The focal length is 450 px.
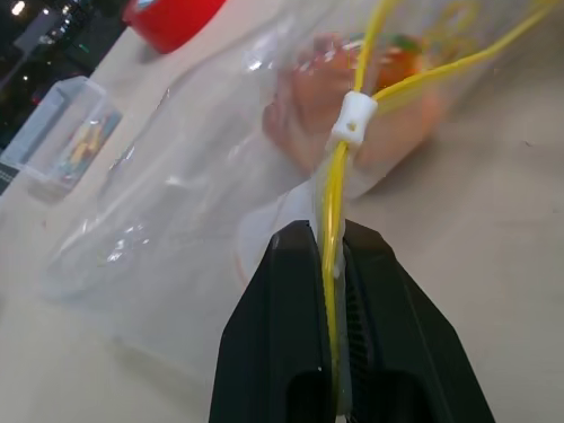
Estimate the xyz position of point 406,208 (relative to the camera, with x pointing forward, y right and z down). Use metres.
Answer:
(0.152, 0.042, -0.001)

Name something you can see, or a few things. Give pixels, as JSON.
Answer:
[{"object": "crinkly clear plastic bag", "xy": [222, 150]}]

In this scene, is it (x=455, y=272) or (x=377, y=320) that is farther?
(x=455, y=272)

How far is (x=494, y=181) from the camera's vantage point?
0.136m

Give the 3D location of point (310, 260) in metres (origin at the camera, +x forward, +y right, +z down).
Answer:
(0.077, 0.005, 0.008)

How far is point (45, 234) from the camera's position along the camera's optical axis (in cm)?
37.1

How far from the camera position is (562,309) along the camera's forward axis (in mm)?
107

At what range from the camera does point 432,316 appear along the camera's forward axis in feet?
0.227

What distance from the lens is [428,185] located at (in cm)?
15.1

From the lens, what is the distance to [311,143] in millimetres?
160

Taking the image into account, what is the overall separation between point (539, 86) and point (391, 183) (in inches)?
2.23

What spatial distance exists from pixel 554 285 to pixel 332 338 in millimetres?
70

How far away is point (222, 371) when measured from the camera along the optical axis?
64 millimetres

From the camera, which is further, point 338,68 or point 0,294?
point 0,294

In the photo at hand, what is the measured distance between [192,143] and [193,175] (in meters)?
0.026

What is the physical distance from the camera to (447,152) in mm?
153

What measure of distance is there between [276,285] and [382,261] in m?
0.019

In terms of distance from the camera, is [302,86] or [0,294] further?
[0,294]
